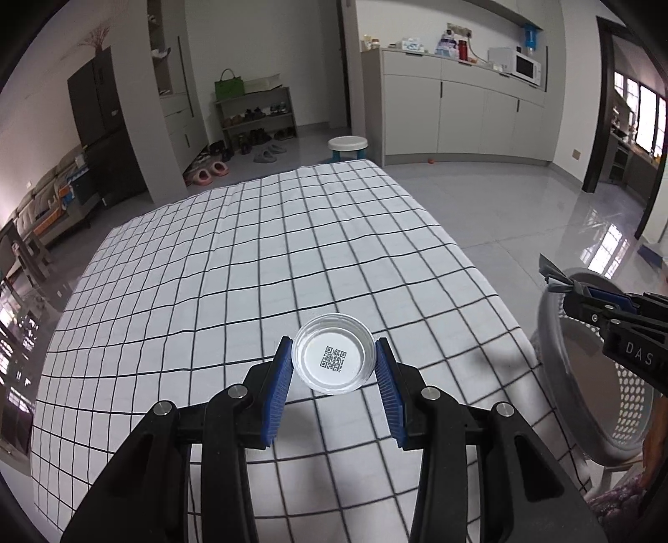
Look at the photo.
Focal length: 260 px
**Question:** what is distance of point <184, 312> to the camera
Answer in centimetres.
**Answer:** 26.3 centimetres

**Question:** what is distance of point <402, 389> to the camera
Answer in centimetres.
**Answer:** 7.9 centimetres

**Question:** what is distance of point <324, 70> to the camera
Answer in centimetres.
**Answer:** 214.2 centimetres

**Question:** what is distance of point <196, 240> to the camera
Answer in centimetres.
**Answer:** 36.7 centimetres

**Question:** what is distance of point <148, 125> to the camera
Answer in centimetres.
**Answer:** 125.4 centimetres

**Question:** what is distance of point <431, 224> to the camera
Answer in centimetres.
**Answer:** 34.4 centimetres

